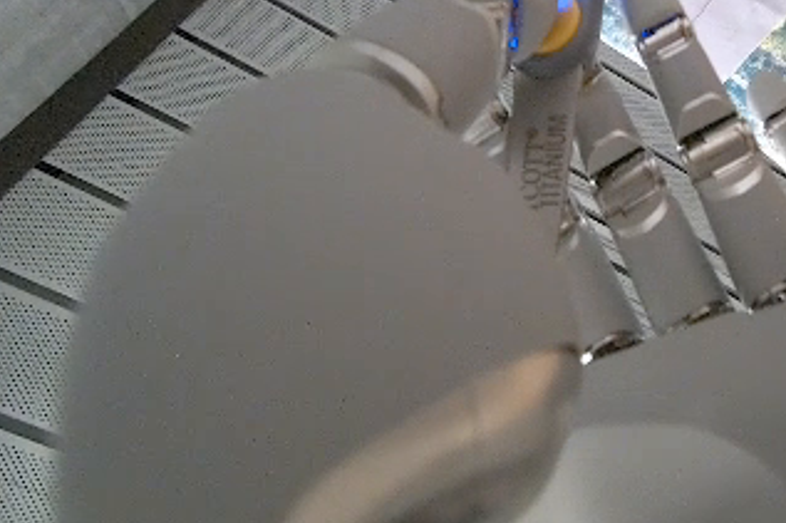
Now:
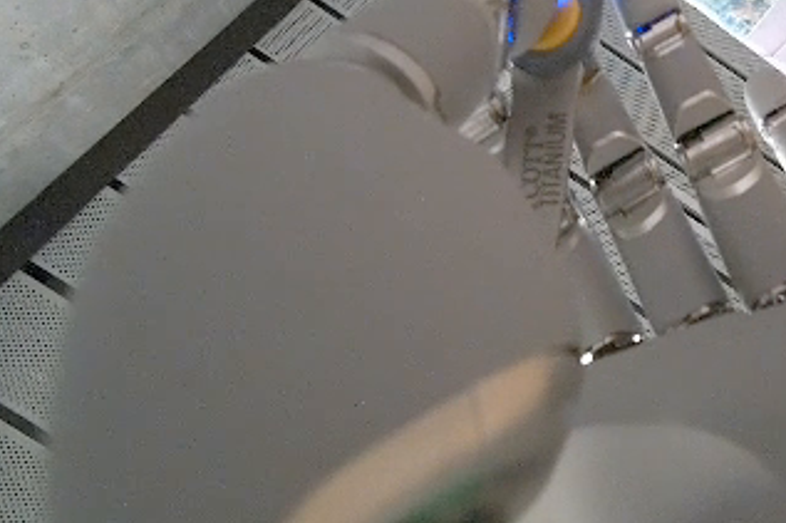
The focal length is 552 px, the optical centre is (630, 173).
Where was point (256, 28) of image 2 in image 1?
[118, 67]
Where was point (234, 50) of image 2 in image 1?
[94, 93]
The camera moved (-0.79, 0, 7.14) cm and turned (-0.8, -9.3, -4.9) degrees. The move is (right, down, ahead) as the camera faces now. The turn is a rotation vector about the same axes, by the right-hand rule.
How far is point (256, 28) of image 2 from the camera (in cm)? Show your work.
In image 1: (118, 67)
Lens distortion: small, but non-square pixels can throw off triangulation
Estimated depth ≈ 141.0 cm
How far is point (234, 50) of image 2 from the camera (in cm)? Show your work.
In image 1: (94, 93)
Lens distortion: small, but non-square pixels can throw off triangulation
Estimated depth ≈ 137.4 cm
